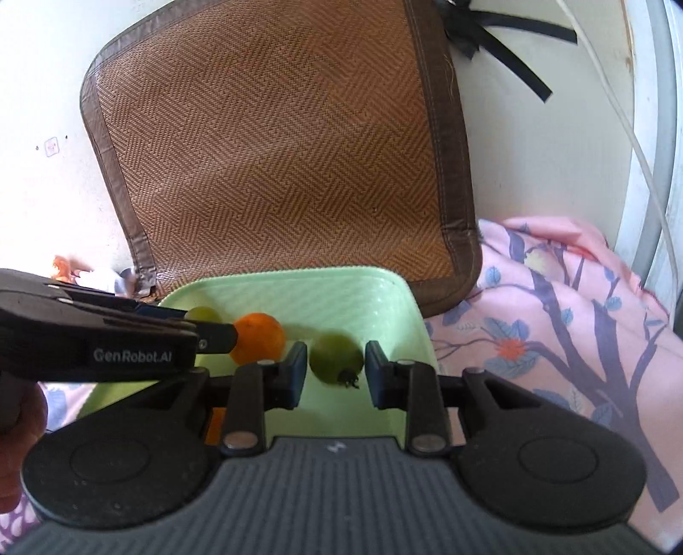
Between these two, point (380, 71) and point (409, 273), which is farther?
point (409, 273)

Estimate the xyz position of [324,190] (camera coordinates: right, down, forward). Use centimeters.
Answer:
(-1.0, -7.5, 27.5)

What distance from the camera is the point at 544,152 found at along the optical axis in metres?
0.258

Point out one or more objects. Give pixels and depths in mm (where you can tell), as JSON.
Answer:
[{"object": "pink deer-print cloth", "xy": [554, 320], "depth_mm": 201}, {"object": "white cable", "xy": [629, 129]}]

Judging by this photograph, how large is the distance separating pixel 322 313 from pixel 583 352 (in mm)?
195

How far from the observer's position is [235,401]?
7.1cm

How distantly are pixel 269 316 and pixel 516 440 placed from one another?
174 mm

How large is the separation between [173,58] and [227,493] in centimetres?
32.1

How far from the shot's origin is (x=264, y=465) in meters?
0.050

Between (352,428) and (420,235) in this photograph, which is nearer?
(352,428)

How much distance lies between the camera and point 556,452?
45mm

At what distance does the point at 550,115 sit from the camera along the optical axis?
0.238 meters

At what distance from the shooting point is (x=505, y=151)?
0.264m

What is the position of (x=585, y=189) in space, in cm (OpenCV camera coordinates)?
(28.7, -9.7, 27.0)

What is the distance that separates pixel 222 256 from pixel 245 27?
8.86 inches

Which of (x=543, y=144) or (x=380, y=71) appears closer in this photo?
(x=380, y=71)

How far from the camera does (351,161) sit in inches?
10.19

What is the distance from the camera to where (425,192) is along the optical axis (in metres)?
0.268
